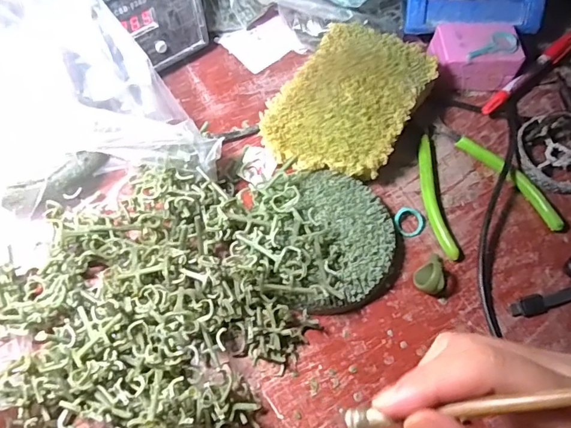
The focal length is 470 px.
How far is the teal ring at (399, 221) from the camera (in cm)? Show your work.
Opposite edges: (394, 222), (425, 222)
Physical size: about 2.4 cm
Apparent size = 425 - 394 = 31 px
Depth = focal length * physical size / apparent size = 470 * 2.4 / 31 = 36.4 cm
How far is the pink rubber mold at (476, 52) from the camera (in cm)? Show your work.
Opposite edges: (429, 52), (524, 52)
Physical size: about 8.4 cm
Apparent size = 524 - 429 = 95 px
Depth = focal length * physical size / apparent size = 470 * 8.4 / 95 = 41.6 cm
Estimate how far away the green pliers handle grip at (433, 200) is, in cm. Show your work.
Opposite edges: (422, 136), (456, 261)
Physical size: about 10.1 cm
Apparent size = sqrt((456 - 422)^2 + (261 - 136)^2) = 130 px
Depth = focal length * physical size / apparent size = 470 * 10.1 / 130 = 36.5 cm
